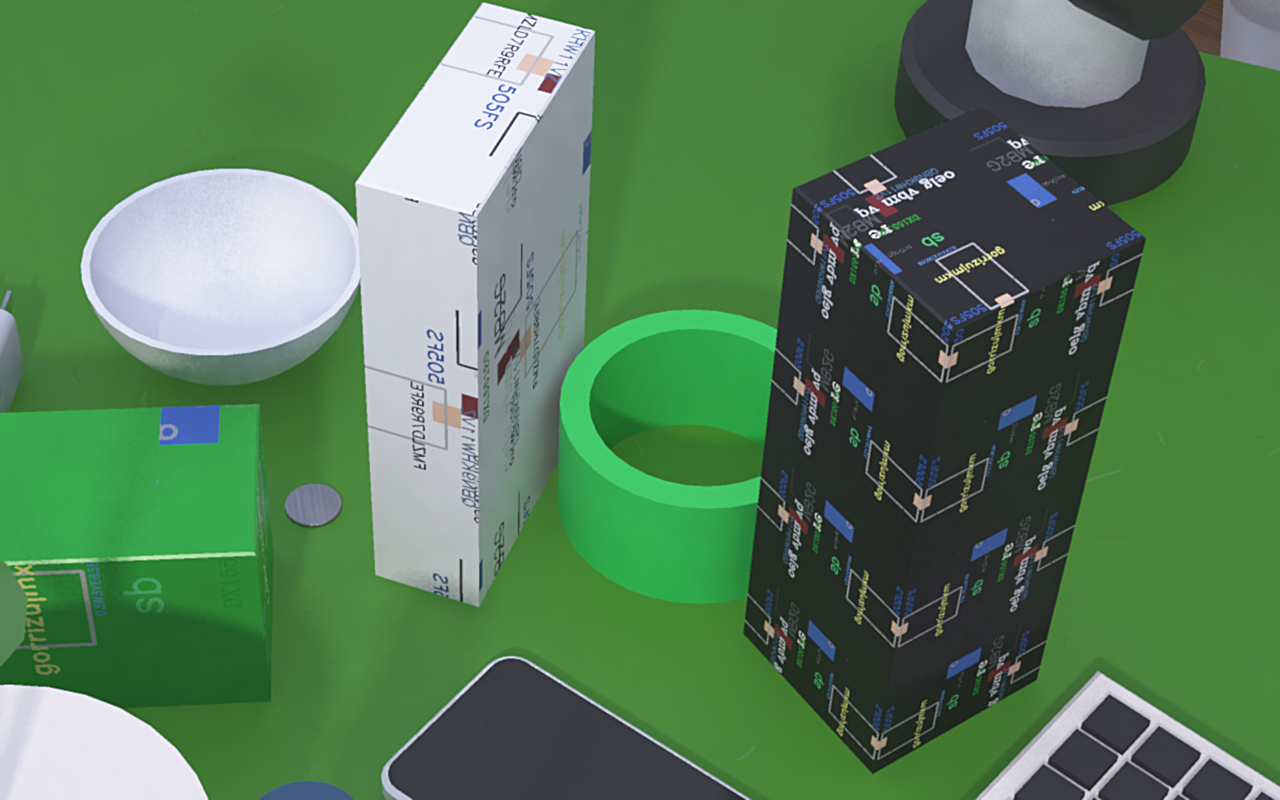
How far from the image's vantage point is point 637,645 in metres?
0.83

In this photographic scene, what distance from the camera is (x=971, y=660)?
78.6 centimetres

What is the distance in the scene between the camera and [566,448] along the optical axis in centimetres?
83.6

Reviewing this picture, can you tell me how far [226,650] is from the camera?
785 millimetres

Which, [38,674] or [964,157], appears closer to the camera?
[964,157]

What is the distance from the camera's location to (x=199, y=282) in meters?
0.94

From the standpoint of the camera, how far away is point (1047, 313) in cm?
68.0

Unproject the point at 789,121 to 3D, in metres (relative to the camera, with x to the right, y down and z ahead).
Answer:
(0.062, -0.116, 1.033)

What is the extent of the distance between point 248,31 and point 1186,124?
1.301 feet

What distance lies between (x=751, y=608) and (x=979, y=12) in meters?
0.30

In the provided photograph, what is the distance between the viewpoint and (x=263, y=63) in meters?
1.04

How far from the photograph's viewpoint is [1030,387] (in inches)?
27.57

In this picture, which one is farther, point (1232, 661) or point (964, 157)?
point (1232, 661)

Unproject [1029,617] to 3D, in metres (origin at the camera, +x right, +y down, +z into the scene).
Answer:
(0.125, 0.070, 0.792)

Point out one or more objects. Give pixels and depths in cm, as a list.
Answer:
- box [474, 296]: 73.7 cm
- coin [313, 506]: 86.5 cm

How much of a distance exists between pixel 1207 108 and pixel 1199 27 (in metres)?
0.97

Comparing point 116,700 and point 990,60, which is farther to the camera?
point 990,60

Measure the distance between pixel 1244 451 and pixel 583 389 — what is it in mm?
249
